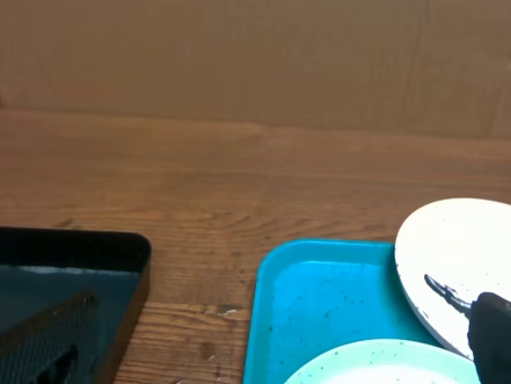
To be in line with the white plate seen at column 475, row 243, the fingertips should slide 0.175 metres right.
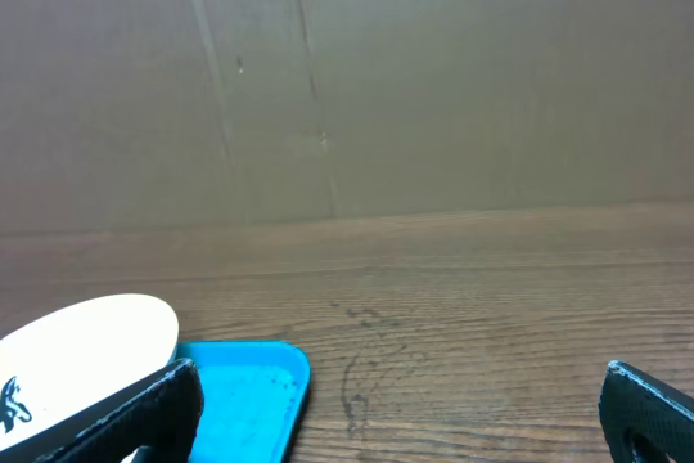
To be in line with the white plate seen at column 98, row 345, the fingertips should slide 0.282 metres left.
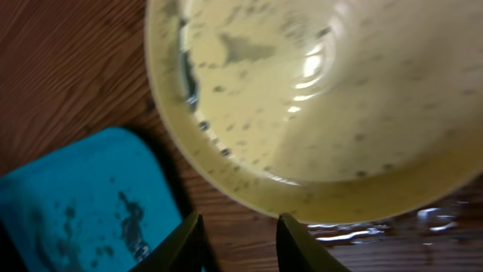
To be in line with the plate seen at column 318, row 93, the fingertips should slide 0.044 metres right.
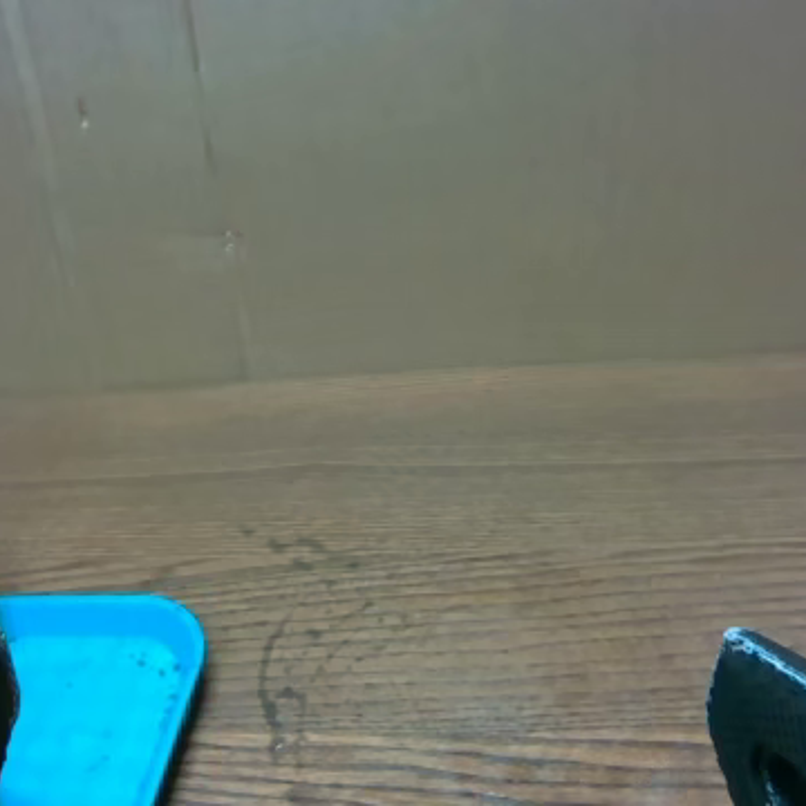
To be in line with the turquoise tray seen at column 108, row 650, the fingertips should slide 0.123 metres left.
